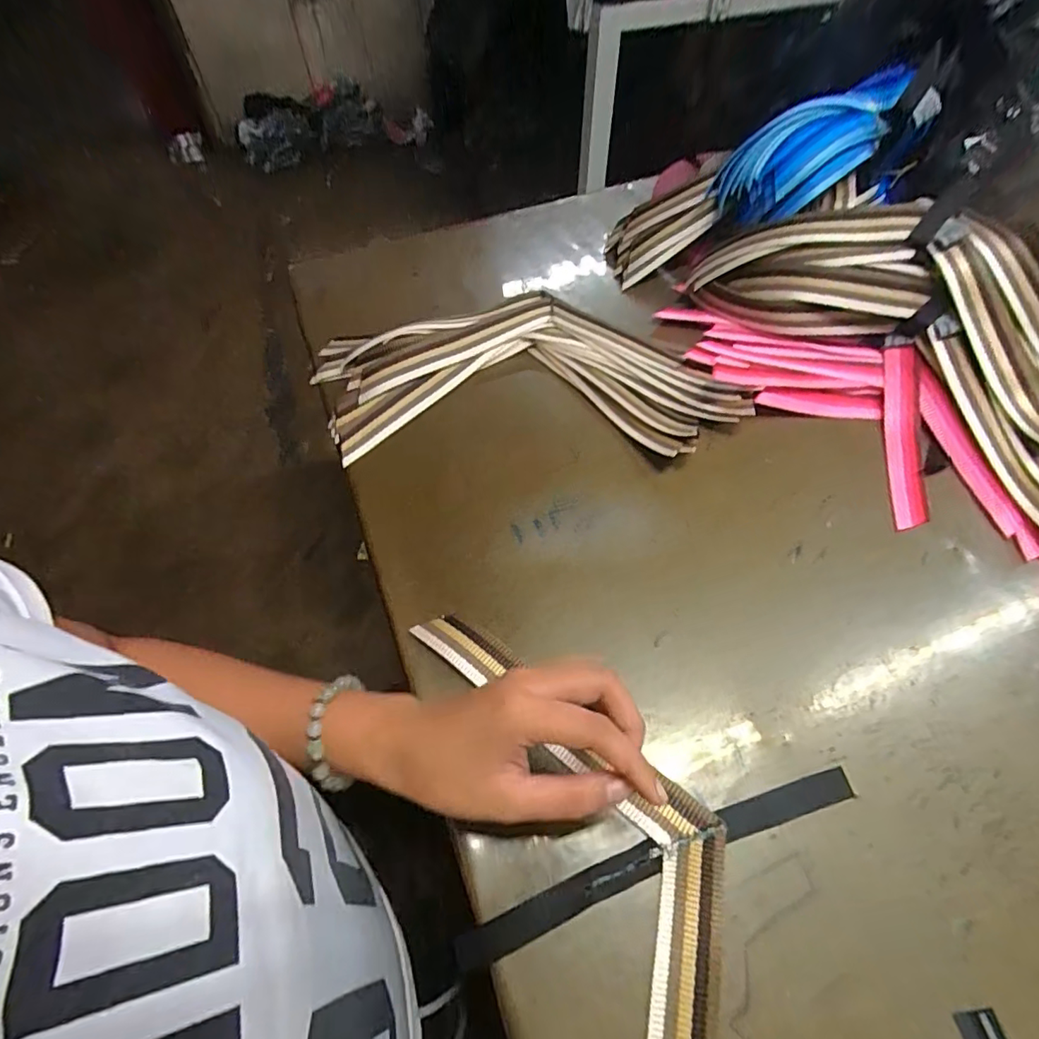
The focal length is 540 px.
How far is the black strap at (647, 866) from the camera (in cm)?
28.7
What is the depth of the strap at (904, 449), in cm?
42.6
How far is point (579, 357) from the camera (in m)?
0.453
